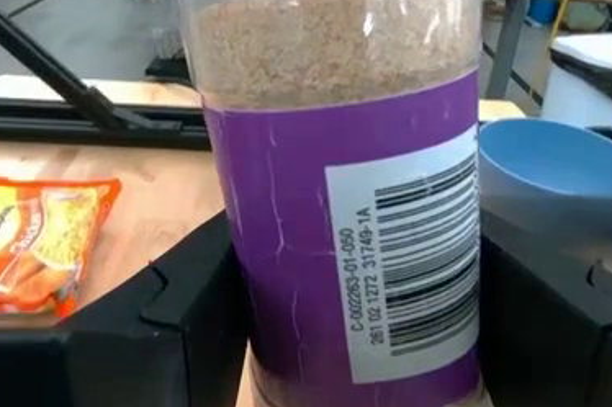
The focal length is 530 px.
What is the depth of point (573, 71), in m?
1.908
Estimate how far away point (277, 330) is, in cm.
8.0
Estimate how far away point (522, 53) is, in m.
3.264
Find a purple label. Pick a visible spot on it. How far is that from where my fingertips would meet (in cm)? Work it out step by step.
Where the fingertips would meet: at (350, 219), depth ≈ 10.9 cm
Purple label: at (349, 177), depth ≈ 7.0 cm
Forward = object depth − fingertip depth = 7.0 − 10.9 = -3.9 cm
Right of the fingertips ≈ -0.4 cm
Down from the fingertips ≈ -1.2 cm
Distance = √(forward² + right² + down²) = √((-3.9)² + (-0.4)² + (-1.2)²) = 4.1 cm
